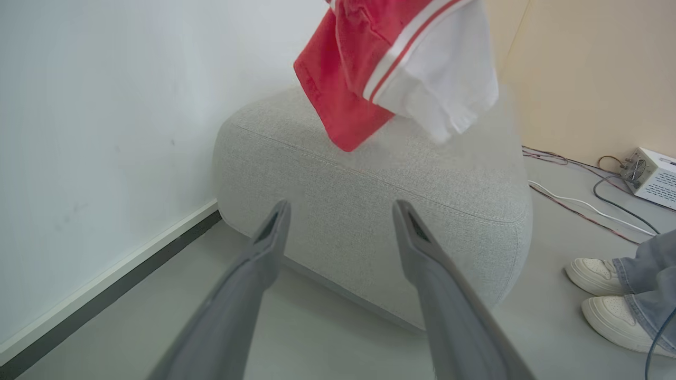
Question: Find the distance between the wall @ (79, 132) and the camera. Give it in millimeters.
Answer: 340 mm

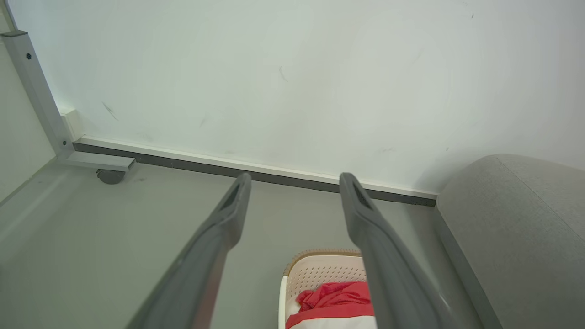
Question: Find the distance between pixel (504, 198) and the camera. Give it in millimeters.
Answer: 481 mm

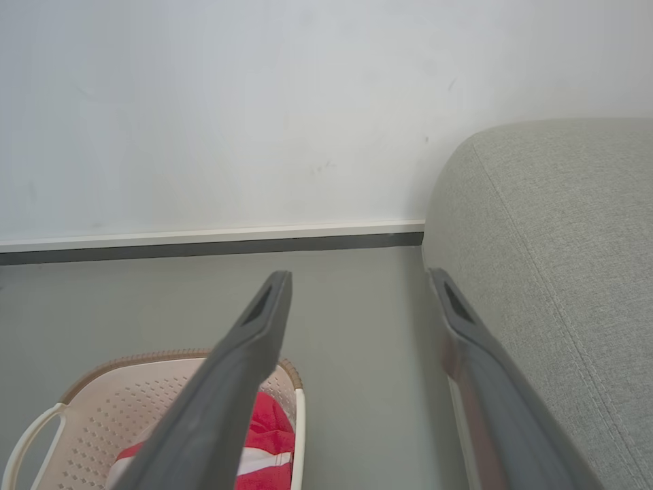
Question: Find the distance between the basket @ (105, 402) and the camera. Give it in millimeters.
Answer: 439 mm

